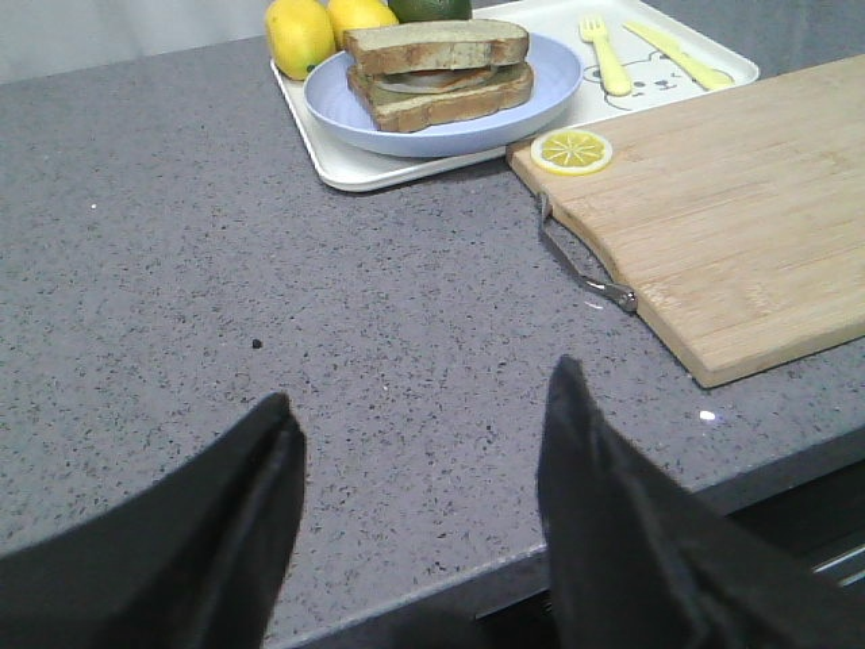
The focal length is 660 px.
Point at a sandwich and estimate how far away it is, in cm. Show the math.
Location: (419, 75)
Opposite edges: (349, 84), (529, 64)
Span in the image = sqrt((529 - 349)^2 + (84 - 64)^2) = 181 px
Actual span: about 15.1 cm
Depth = focal length * actual span / span in the image = 660 * 15.1 / 181 = 55.1 cm
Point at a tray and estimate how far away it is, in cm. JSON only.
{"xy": [343, 165], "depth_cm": 51.5}
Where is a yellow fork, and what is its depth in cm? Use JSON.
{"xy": [592, 30], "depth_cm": 65.6}
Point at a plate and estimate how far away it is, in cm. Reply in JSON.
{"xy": [331, 102], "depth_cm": 55.8}
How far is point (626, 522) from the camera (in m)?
0.085
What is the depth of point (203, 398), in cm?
35.4
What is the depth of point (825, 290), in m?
0.358
